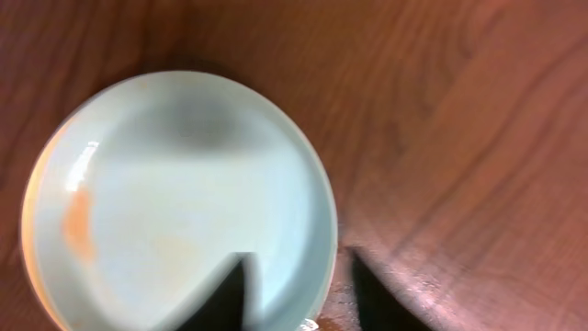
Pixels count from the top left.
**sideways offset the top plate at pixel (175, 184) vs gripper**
For the fingers to line up with the top plate at pixel (175, 184), the hand should shift 8.3 centimeters to the left.

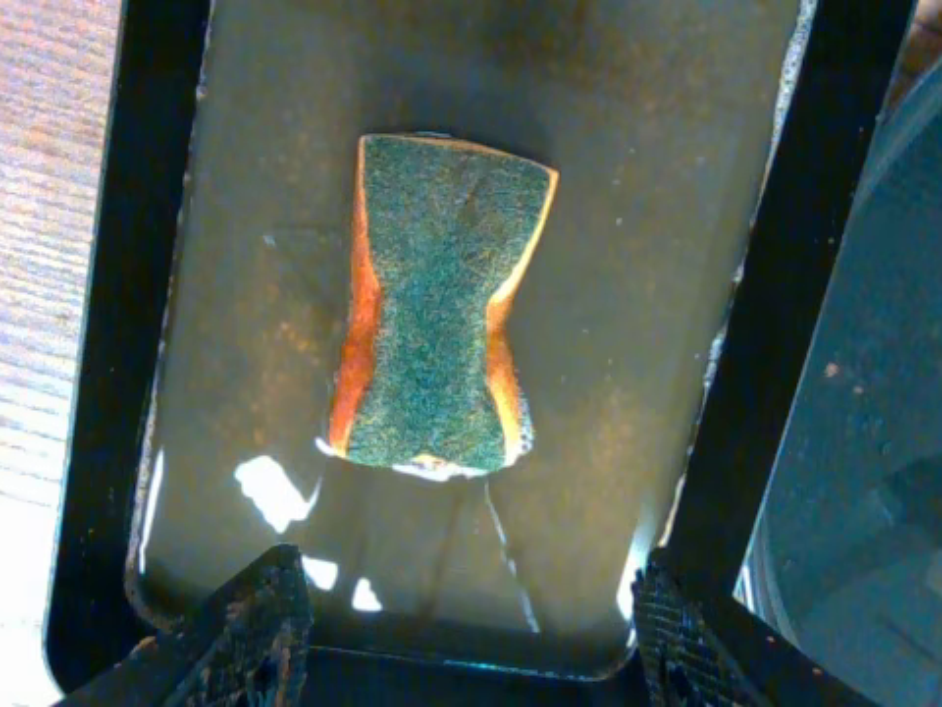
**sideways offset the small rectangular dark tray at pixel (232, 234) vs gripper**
For the fingers to line up with the small rectangular dark tray at pixel (232, 234), the hand should shift 7.1 centimeters to the left.

